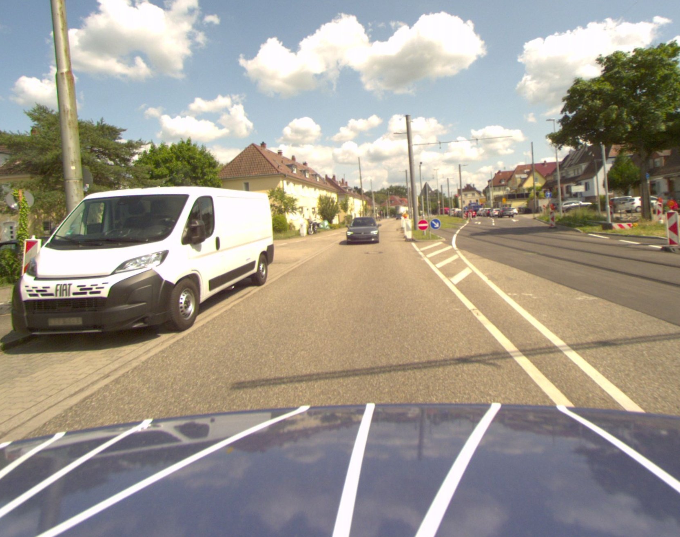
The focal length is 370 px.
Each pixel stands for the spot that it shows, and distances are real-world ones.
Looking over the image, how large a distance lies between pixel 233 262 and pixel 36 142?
1126 inches

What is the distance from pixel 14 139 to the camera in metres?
25.7

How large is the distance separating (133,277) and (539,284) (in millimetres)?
7706

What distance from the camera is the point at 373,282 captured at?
957 centimetres

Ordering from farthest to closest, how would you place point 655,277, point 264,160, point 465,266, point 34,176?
point 264,160
point 34,176
point 465,266
point 655,277

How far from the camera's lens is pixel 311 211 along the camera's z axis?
49.0 m

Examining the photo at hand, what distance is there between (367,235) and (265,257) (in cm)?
1070

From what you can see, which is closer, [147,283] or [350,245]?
[147,283]

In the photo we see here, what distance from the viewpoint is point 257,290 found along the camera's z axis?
891 centimetres

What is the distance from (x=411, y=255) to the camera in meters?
15.2

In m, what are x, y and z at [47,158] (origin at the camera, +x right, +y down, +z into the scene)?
(-18.97, -7.26, 25.19)

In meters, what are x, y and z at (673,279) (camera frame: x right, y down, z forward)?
(7.48, 0.27, 7.82)

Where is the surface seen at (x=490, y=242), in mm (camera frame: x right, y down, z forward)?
(8138, -1405, 19348)

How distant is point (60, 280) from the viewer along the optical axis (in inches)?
194

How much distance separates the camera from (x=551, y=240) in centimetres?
1788

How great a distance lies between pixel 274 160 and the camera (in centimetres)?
4165

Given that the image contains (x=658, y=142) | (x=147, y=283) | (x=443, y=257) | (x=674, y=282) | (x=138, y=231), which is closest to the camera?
(x=147, y=283)

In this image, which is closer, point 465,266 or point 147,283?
point 147,283

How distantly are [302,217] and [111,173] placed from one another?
67.5 feet

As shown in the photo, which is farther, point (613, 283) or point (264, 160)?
point (264, 160)

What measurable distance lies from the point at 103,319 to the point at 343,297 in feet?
13.7

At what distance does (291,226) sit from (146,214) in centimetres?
3262

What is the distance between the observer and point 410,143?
30.3m
